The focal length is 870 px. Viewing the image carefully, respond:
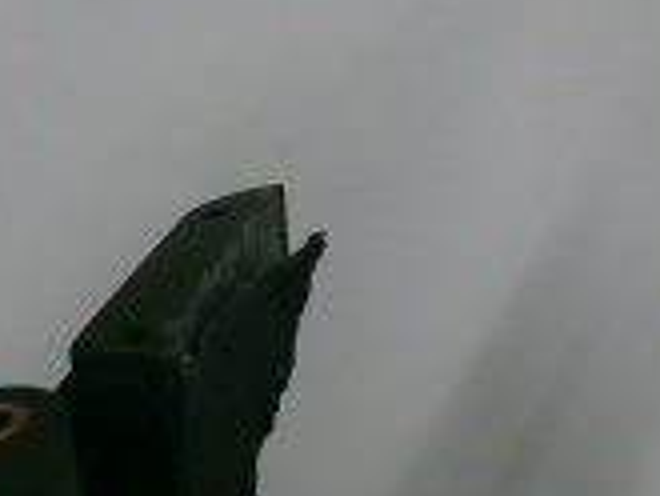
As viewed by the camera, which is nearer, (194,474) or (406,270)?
(194,474)

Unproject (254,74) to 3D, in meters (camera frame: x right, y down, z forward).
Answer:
(-0.018, -0.043, 0.218)

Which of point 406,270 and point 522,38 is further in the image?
point 522,38

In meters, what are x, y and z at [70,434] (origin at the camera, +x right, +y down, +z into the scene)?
(-0.019, 0.014, 0.071)

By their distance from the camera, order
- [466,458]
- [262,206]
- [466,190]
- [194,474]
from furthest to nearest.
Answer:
[466,190]
[466,458]
[262,206]
[194,474]

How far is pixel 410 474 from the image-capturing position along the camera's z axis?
172 millimetres

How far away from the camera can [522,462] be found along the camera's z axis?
17.1cm

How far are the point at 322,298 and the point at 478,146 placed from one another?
53mm

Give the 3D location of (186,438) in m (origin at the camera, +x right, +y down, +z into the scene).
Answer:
(-0.011, 0.015, 0.073)

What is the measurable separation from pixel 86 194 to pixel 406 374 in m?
0.083

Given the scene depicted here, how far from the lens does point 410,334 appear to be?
0.185 metres

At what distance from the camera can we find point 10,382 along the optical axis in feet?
0.610

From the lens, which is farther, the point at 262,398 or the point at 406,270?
the point at 406,270

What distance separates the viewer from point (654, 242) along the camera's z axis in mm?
190

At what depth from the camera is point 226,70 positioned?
219 millimetres

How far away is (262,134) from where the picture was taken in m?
0.210

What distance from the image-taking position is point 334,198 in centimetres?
20.1

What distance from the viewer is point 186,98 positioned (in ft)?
0.707

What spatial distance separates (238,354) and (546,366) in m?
0.110

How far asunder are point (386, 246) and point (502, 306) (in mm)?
29

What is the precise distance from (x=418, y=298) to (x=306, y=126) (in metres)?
0.052

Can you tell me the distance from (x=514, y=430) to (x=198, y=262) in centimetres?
10.7

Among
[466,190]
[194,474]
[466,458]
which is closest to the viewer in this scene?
[194,474]
